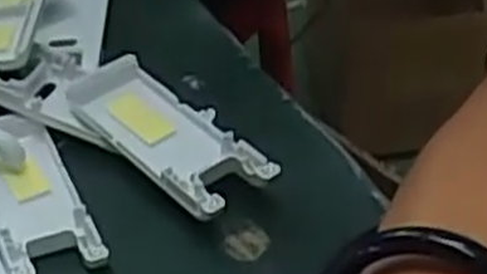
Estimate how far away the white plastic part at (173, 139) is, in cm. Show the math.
Edge pixels: (72, 81), (223, 209)
Physical span ≈ 8.6 cm
Span in pixels = sqrt((223 - 72)^2 + (209 - 81)^2) = 198 px
Focal length ≈ 950 px
Distance = focal length * physical span / span in pixels = 950 * 8.6 / 198 = 41.3 cm
